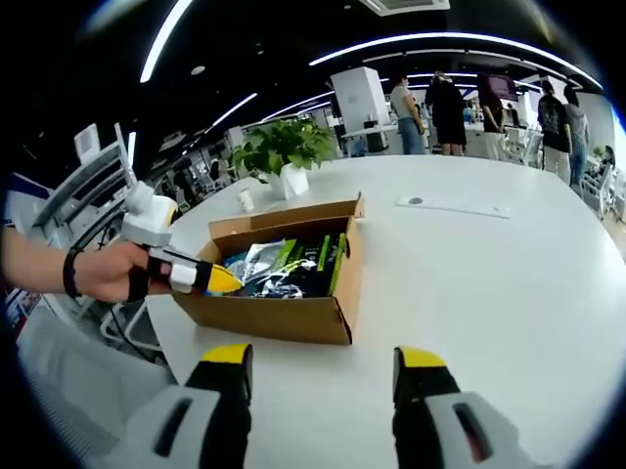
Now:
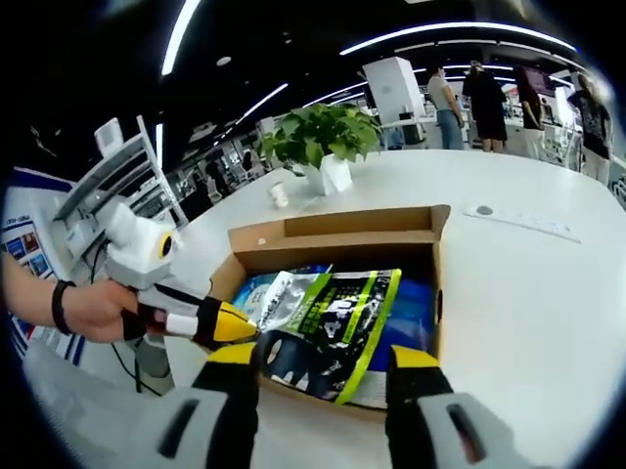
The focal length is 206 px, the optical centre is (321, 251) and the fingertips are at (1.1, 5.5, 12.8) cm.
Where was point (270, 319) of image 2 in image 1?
[251, 273]
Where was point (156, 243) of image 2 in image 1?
[167, 212]
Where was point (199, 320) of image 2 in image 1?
[197, 271]
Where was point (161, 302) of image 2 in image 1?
[168, 257]
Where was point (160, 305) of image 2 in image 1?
[167, 259]
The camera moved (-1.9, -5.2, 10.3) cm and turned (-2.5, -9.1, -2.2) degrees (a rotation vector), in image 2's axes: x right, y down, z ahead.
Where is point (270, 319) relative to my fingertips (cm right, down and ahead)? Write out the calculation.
In image 1: (251, 273)
Lens distortion: small
Without the rotation = (251, 273) rotated by (2.5, 9.1, 2.2) degrees = (285, 261)
Disparity in y = 261 - 319 = -58 px
Pixels from centre = 261 - 251 = 10 px
Depth = (focal length × move down - pixels from centre × move ahead) / disparity = (206 × (-5.2) - 10 × 10.3) / (-58) = (-1071.2 - 103) / (-58) = -1174.2 / (-58) = 20.2 cm
Right of the camera ≈ -5.4 cm
Down from the camera ≈ 7.1 cm
Offset = (right, down, depth) - fingertips = (-5.4, 7.1, 20.2) - (1.1, 5.5, 12.8) = (-6.5, 1.6, 7.4) cm
Is that point where the fingertips would close? no
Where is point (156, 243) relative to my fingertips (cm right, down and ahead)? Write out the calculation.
In image 1: (167, 212)
Lens distortion: too large to triangulate
Depth by eye ≈ 15.0 cm
Right of the camera ≈ -15.9 cm
Down from the camera ≈ -0.7 cm
Offset = (right, down, depth) - fingertips = (-15.9, -0.7, 15.0) - (1.1, 5.5, 12.8) = (-17.0, -6.2, 2.2) cm
Is that point where the fingertips would close? no
